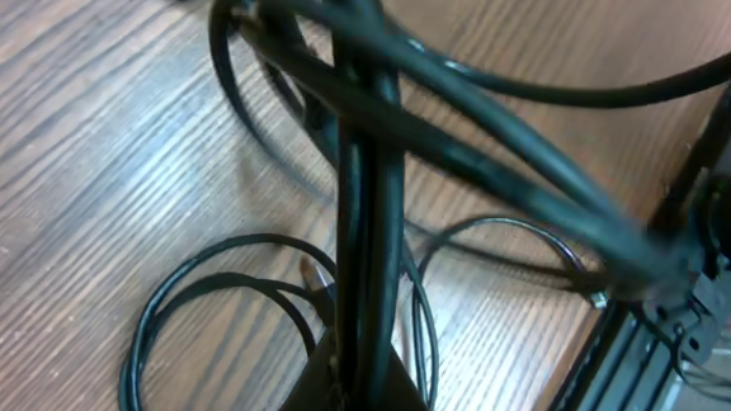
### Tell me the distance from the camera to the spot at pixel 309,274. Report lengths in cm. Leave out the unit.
22.6

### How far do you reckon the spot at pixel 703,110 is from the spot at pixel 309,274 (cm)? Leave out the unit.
34.0

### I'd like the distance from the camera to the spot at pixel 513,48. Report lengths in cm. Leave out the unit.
27.6

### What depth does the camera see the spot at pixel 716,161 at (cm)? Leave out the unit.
29.3

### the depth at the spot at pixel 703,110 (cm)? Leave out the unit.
32.9

